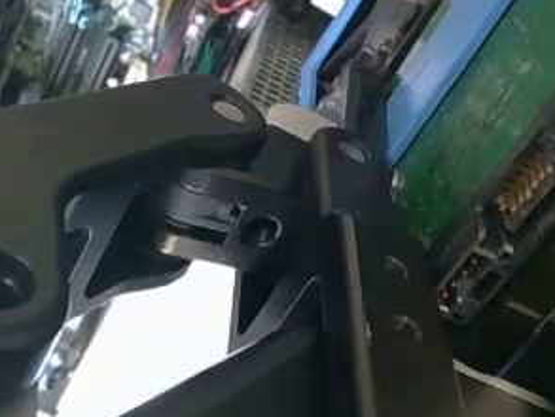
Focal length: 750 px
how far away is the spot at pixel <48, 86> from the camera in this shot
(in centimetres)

Somewhere near 46.6 centimetres.

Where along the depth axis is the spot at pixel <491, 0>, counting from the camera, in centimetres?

The depth is 12.0 centimetres.

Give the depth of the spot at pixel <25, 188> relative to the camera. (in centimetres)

Depth: 8.1 centimetres.

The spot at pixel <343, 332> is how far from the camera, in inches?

Maybe 3.2 inches.

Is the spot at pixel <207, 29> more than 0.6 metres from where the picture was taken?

nope

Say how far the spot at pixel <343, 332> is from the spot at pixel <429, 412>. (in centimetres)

My estimate is 1.3 centimetres.

